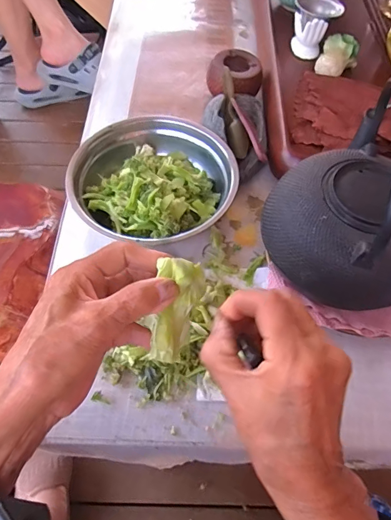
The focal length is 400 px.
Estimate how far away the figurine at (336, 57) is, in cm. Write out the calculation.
Endpoints: (315, 62), (356, 62)
Physical size ≈ 5.9 cm
Size in the image = 356 − 315 = 41 px
Depth = focal length × physical size ÷ size in the image = 400 × 5.9 ÷ 41 = 57.6 cm
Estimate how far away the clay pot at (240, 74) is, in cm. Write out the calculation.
Endpoints: (206, 73), (262, 73)
Physical size ≈ 8.4 cm
Size in the image = 262 − 206 = 56 px
Depth = focal length × physical size ÷ size in the image = 400 × 8.4 ÷ 56 = 60.0 cm
